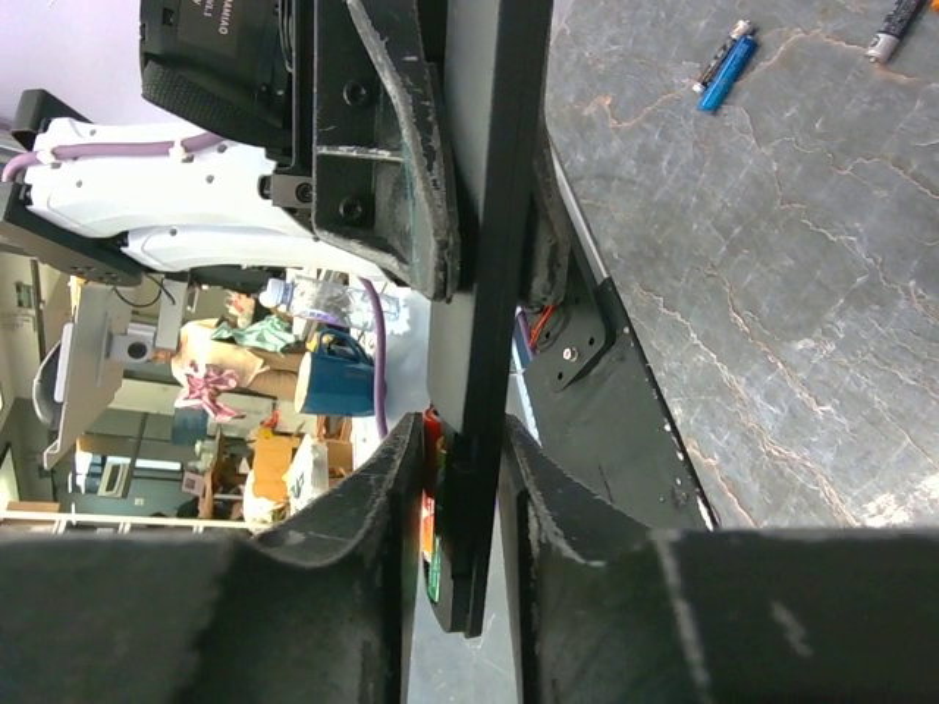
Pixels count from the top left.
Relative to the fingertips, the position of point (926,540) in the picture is lower.
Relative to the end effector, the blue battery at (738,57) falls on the right.
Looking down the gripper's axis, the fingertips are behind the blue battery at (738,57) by 9.9 inches.
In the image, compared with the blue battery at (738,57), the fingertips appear lower.
